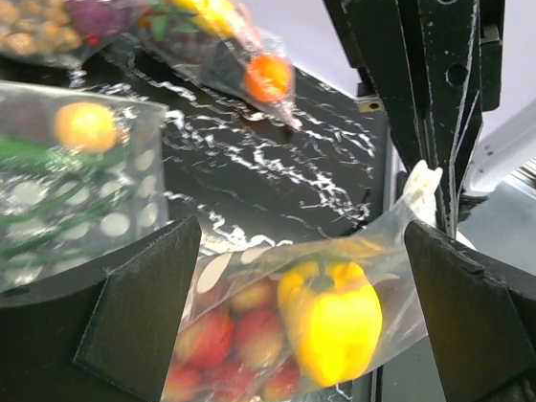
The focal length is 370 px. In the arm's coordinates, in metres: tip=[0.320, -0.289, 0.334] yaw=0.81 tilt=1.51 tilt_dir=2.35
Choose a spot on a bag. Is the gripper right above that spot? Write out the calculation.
Bag: pixel (81, 174)
Where the gripper would land: (164, 366)
Error right in the picture ~ -0.138 m
Error up in the picture ~ 0.186 m
Picture right, in the arm's axes = (cos(yaw), sin(yaw)) = (cos(0.81), sin(0.81)) = (0.689, 0.724)
Picture up, in the arm's axes = (-sin(yaw), cos(yaw)) = (-0.724, 0.689)
Move = error right * picture right + error up * picture up = -0.138 * (0.689, 0.724) + 0.186 * (-0.724, 0.689) = (-0.230, 0.028) m
Target = tip + move = (0.320, -0.289) + (-0.230, 0.028) = (0.090, -0.261) m
Distance to move = sqrt((-0.230)**2 + 0.028**2) = 0.232 m
Lined up (within 0.02 m)? 0.232 >= 0.02, so no
